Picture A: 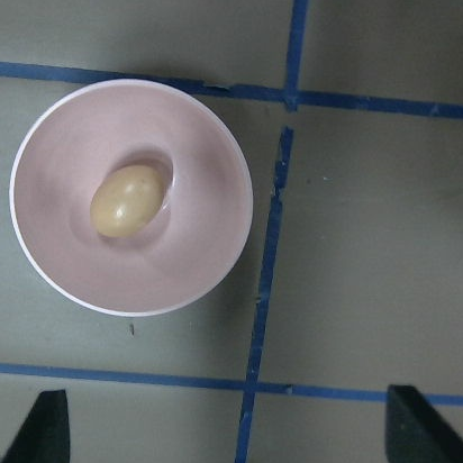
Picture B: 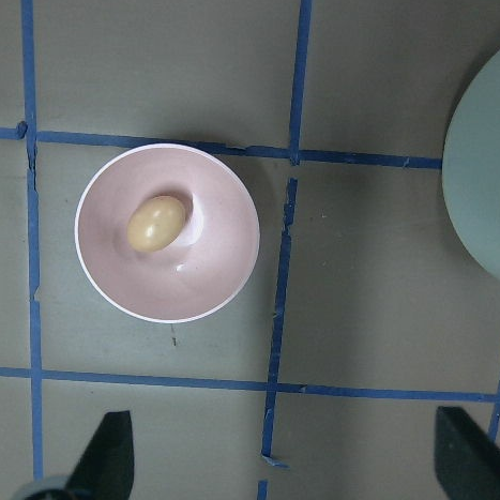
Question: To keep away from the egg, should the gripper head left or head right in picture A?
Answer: right

